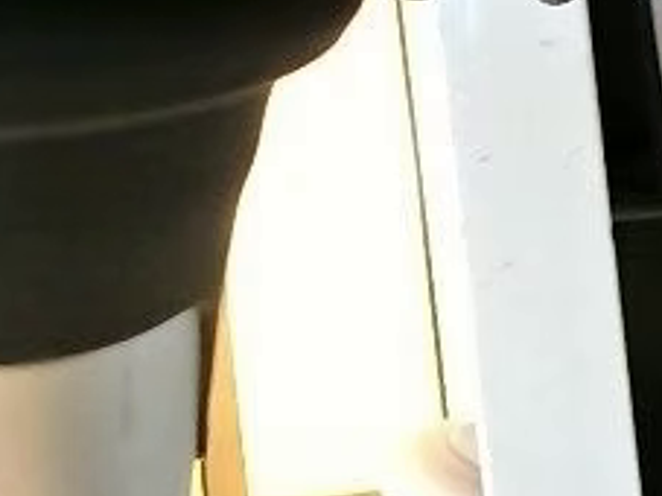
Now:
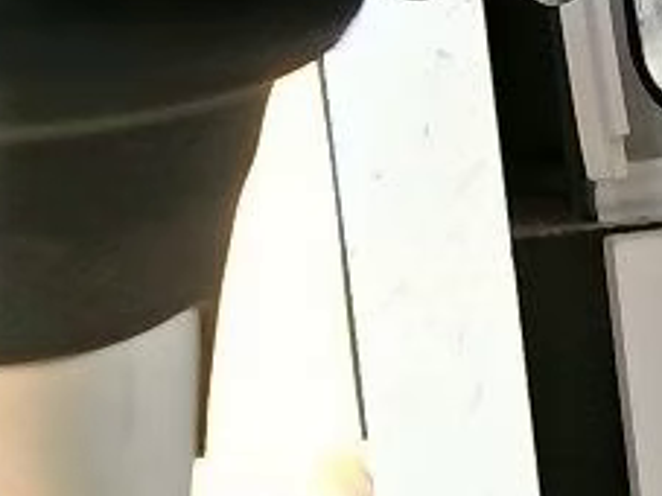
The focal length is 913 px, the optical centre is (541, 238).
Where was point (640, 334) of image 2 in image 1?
out of view
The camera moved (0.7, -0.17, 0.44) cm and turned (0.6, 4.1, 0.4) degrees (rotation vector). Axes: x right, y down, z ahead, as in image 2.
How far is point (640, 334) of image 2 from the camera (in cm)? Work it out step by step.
Match in image 1: out of view, so can't triangulate
Depth ≈ 22.9 cm
